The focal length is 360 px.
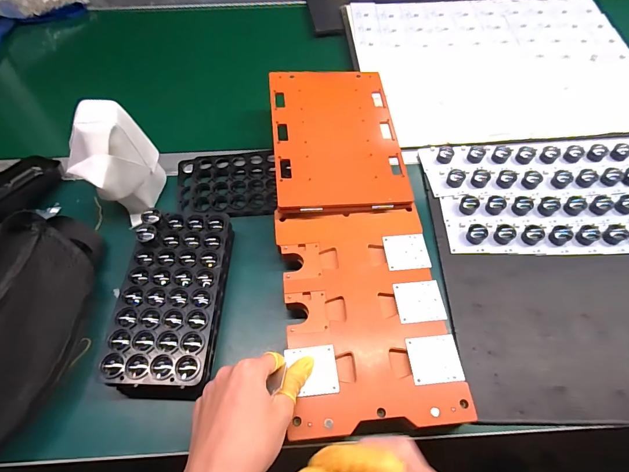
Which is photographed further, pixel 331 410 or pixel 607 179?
pixel 607 179

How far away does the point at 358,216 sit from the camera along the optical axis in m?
0.430

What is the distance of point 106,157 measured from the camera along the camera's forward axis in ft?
1.286

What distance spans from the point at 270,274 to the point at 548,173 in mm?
396

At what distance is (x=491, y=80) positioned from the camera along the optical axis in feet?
2.000

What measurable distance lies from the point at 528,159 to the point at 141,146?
0.505 metres

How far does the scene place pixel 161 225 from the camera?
1.366 feet

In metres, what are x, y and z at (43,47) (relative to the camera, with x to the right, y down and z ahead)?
(-0.549, -0.377, 0.756)

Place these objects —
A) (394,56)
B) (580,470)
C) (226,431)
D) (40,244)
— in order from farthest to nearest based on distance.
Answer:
1. (580,470)
2. (394,56)
3. (40,244)
4. (226,431)

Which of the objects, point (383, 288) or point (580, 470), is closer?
point (383, 288)

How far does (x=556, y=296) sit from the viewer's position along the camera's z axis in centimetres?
41.3

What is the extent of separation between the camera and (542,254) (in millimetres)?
437

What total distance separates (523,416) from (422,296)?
145 millimetres

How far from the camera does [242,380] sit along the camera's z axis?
0.287 meters

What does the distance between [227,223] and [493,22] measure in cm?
62.1

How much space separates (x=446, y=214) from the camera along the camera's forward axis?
0.468m

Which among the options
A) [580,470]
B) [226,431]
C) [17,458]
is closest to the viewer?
[226,431]

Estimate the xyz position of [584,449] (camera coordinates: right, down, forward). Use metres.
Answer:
(0.563, 0.446, 0.736)

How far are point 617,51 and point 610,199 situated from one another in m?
0.354

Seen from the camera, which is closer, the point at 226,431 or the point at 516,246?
the point at 226,431

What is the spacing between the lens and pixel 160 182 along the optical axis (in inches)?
18.61

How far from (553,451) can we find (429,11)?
3.004ft

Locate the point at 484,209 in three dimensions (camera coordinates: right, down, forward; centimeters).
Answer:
(21.6, -3.2, 46.7)
